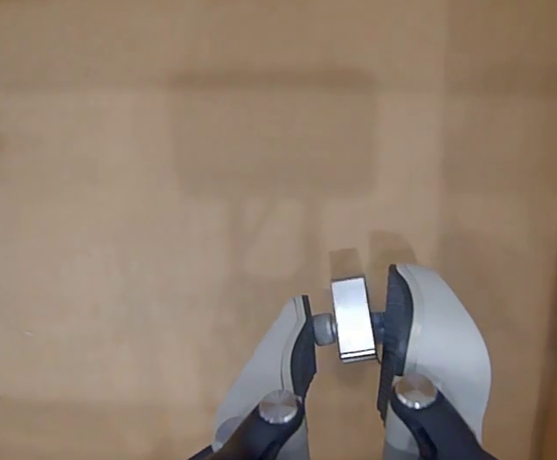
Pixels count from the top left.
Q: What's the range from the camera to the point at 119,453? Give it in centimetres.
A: ~16.3 cm
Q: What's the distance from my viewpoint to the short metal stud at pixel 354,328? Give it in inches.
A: ~4.5 in
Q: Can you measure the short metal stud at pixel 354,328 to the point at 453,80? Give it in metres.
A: ~0.084 m
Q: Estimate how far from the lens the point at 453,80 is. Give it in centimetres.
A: ~13.2 cm
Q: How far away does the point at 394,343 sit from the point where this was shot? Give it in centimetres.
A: ~10.7 cm
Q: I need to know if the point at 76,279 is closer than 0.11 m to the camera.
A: nope
